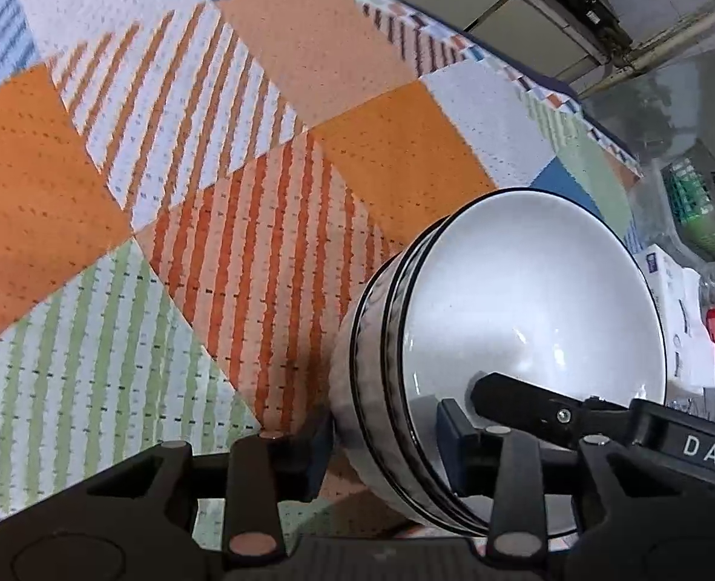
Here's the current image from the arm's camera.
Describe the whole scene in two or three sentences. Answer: A black gripper is at a small stack of white bowls with dark rims, tilted on their side. They are over a table covered with a colourful patchwork cloth of plain and striped squares in orange, green, white and blue. Some clutter, including a white box and something green, is visible off to the right.
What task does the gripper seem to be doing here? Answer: It seems to be gripping or handling a stack of bowls on a table.
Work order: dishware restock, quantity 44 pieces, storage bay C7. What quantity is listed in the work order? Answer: 44 pieces
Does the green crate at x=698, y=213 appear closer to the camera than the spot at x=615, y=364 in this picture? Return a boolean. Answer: False
